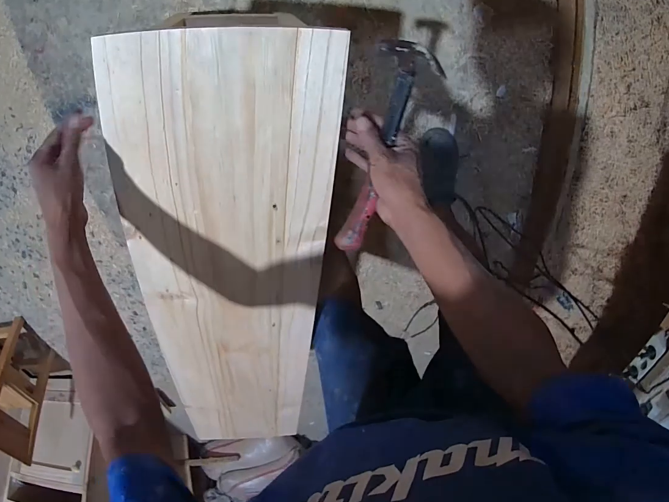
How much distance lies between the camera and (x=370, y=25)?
2.454 feet

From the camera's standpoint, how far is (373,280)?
134.4cm

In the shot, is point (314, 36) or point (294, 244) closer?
point (314, 36)

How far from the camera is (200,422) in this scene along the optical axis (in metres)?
0.932

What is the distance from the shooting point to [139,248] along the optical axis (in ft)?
1.662

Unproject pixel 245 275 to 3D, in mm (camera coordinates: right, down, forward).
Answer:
(-139, 40, 580)

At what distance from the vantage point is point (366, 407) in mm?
598

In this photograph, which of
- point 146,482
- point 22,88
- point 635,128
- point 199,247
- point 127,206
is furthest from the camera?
point 635,128

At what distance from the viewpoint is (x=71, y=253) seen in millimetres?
331

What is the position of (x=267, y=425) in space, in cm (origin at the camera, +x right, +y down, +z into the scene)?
(-18.0, 51.6, 100.0)

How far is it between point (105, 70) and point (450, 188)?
2.983 ft

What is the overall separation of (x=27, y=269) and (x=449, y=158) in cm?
143.2

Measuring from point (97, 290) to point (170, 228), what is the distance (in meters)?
0.166

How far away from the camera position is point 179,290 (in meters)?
0.575

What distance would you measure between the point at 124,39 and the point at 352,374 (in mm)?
610

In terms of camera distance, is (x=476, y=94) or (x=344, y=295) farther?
(x=476, y=94)

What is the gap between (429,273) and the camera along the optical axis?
16.59 inches

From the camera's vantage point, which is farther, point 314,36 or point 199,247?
point 199,247

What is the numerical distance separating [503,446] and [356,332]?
1.479ft

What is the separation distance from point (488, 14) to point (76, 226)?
1.025 meters

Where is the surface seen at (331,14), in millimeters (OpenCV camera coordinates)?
(3, -531, 727)

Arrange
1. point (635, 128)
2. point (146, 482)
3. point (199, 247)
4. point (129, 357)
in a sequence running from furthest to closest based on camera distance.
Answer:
point (635, 128) > point (199, 247) > point (129, 357) > point (146, 482)

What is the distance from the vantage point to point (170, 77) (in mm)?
360
